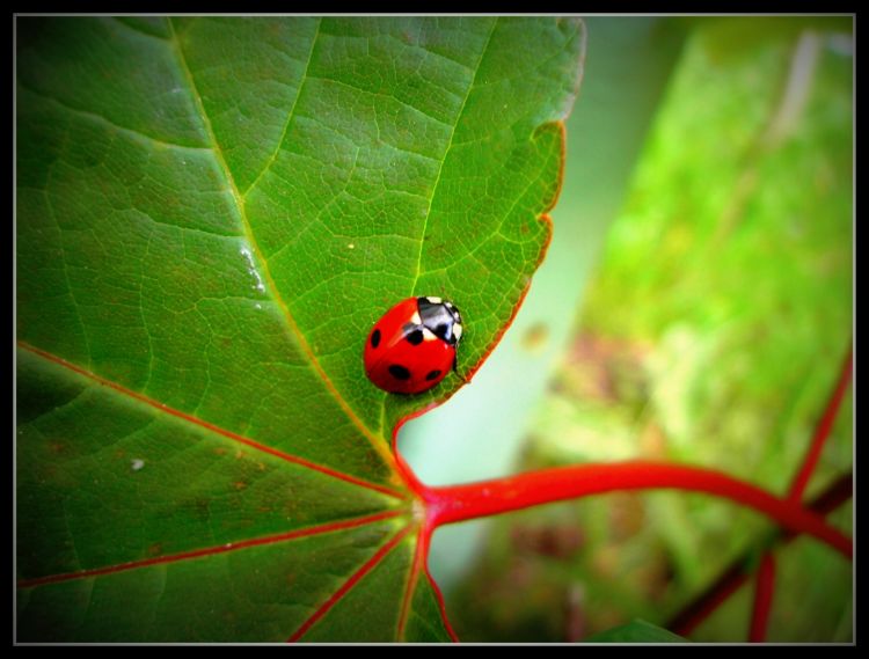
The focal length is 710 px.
the ladybug shell at (413, 345) to the red stem at (613, 482) dist: 18 millimetres
the spot at (523, 26) to the green leaf at (253, 305) dist: 24 millimetres
the spot at (414, 400) / the spot at (110, 483) distance: 20 millimetres
sensor-to-spot at (523, 26) distance: 43 millimetres
